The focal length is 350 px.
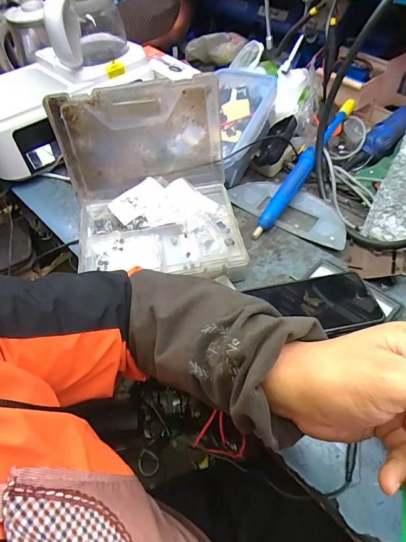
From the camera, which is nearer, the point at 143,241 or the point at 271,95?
the point at 143,241

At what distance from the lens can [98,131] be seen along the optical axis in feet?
1.690

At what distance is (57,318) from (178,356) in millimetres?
110

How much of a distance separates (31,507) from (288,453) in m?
0.260

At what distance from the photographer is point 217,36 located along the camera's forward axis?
0.788 meters

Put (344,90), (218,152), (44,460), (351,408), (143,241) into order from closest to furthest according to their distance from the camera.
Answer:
(351,408) → (44,460) → (143,241) → (218,152) → (344,90)

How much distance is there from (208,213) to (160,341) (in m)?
0.252

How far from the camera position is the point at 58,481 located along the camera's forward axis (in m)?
0.233

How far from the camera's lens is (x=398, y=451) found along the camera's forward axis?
0.742ft

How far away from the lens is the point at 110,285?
0.371 meters

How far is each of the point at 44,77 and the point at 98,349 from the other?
2.010 feet

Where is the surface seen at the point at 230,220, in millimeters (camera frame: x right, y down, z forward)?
(41, -76, 526)

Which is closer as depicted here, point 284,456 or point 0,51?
point 284,456

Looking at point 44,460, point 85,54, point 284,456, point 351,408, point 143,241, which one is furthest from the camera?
point 85,54

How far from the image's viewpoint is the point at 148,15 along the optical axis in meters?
0.783

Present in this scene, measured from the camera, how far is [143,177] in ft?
1.870

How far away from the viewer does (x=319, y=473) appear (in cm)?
36.0

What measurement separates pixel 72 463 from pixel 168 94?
46.0cm

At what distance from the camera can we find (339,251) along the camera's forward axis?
0.536 m

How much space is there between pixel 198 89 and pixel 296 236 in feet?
0.875

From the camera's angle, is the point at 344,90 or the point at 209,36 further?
the point at 209,36

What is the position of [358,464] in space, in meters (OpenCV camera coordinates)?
(0.159, 0.198, 0.359)

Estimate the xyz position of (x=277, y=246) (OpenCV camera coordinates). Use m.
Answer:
(0.119, -0.039, 0.564)
